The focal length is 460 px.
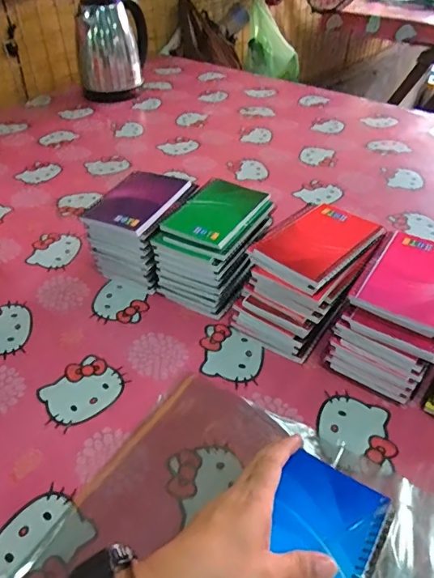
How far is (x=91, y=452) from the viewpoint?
1.424ft

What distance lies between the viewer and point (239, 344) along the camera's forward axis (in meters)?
0.534

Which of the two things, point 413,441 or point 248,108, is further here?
point 248,108

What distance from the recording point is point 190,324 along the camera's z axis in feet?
1.830

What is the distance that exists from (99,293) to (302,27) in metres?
1.840

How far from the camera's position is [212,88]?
1201 millimetres

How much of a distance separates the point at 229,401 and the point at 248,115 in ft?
2.543

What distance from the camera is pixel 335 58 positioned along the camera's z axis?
7.874ft

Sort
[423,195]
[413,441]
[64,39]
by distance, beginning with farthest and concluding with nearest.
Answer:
1. [64,39]
2. [423,195]
3. [413,441]

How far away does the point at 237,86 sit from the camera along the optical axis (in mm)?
1222

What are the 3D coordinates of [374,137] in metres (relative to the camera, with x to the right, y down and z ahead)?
(0.329, -0.317, 0.967)

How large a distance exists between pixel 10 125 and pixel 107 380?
798mm

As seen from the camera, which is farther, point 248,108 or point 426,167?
point 248,108

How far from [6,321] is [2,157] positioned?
0.482 m

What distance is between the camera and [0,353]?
20.69 inches

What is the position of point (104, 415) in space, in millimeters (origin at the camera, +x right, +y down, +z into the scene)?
(-113, 127, 465)

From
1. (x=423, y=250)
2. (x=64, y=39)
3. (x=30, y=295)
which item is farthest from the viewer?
(x=64, y=39)

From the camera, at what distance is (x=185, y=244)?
52.9 centimetres

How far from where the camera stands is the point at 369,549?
1.041 ft

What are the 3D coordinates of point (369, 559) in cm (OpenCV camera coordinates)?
(10.3, 18.3, 31.2)

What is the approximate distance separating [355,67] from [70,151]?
6.963ft

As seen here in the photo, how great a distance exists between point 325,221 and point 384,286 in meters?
0.119

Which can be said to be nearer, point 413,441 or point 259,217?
point 413,441
